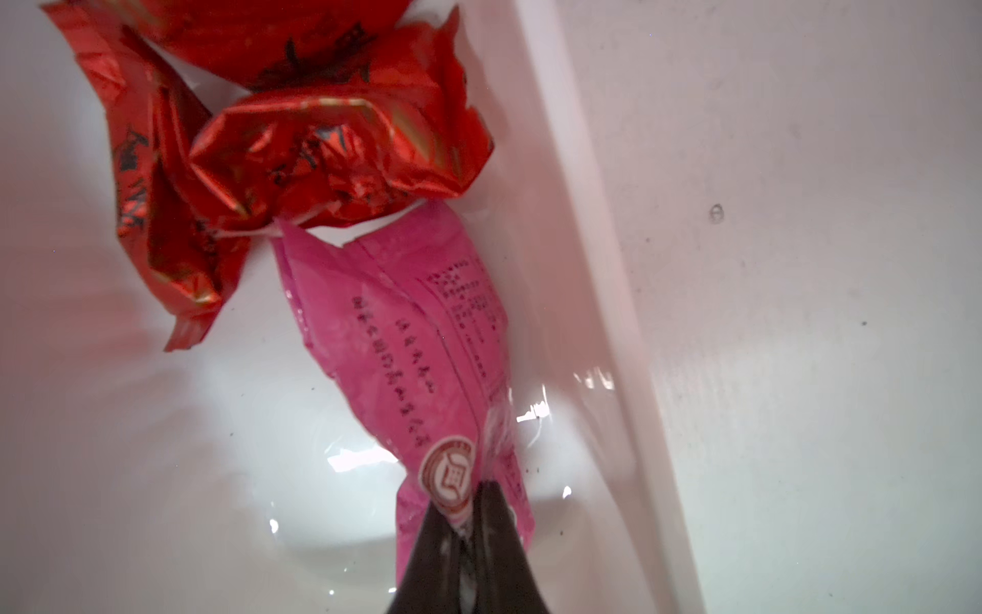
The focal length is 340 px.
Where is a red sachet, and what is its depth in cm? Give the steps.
Location: (322, 152)
Endpoints: (197, 171), (465, 100)
Size in the image = √((465 - 197)² + (171 - 100)²) = 277 px
Real size ≈ 7.2 cm
Depth = focal length · real size / size in the image = 340 · 7.2 / 277 = 8.8 cm
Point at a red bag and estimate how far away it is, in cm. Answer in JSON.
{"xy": [257, 43], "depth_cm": 9.2}
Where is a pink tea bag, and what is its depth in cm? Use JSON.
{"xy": [417, 361], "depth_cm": 8.1}
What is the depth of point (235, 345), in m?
0.137
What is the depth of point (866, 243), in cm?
11.7
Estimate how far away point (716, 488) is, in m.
0.137
